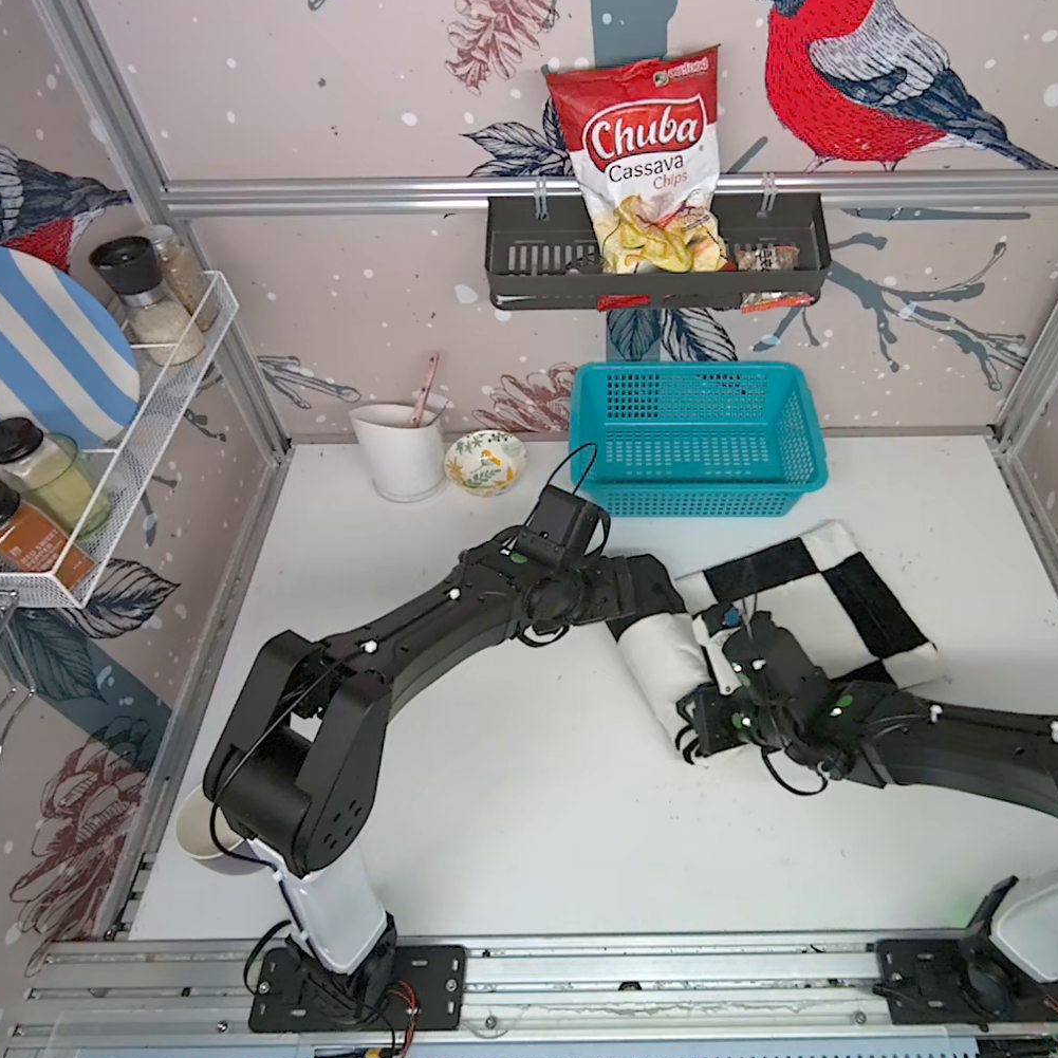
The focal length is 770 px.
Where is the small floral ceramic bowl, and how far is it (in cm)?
(486, 464), 119.0 cm
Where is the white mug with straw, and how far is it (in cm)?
(401, 441), 106.2 cm
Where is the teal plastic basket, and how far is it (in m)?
(681, 440), 1.232 m
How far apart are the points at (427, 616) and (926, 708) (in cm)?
39.5
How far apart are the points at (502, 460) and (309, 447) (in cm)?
33.1
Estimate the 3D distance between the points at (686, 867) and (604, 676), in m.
0.251
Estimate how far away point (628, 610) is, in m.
0.836
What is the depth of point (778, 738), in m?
0.723
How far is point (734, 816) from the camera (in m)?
0.857
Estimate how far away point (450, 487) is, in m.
1.150
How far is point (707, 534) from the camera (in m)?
1.097
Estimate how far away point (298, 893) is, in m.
0.543
